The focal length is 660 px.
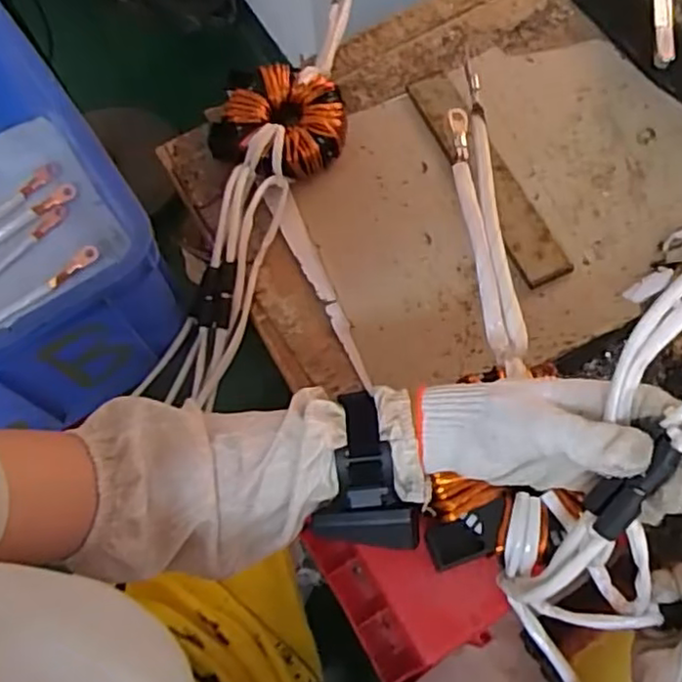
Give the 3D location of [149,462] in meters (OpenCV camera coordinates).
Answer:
(-0.114, 0.073, 0.396)

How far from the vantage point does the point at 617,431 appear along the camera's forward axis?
35.1 cm

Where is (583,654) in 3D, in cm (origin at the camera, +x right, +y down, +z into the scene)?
(18.3, 23.7, 48.7)

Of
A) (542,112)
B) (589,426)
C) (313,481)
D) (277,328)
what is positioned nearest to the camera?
(589,426)

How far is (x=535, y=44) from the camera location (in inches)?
32.92

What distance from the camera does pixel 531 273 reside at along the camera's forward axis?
69.4 centimetres

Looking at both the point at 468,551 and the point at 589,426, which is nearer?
the point at 589,426

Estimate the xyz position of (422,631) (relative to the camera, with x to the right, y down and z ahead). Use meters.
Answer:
(0.056, 0.198, 0.442)

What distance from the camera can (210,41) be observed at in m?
2.054

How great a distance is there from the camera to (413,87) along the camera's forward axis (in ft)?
2.644

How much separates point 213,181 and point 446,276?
30.1 centimetres

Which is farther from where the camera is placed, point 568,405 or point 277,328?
point 277,328

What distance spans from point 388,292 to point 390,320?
3.3 cm

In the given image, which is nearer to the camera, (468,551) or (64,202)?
(468,551)

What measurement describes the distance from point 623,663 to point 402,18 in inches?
29.84

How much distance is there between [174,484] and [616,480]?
255mm

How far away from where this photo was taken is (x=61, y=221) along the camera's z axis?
82.2cm

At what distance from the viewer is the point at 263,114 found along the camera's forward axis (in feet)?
2.455

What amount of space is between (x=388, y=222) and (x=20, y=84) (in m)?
0.494

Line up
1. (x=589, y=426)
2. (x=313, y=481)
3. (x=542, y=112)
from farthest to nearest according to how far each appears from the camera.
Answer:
1. (x=542, y=112)
2. (x=313, y=481)
3. (x=589, y=426)

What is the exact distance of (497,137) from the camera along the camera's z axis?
0.768 metres

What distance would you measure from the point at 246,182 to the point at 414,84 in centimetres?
24.7

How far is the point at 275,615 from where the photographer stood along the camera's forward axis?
621mm
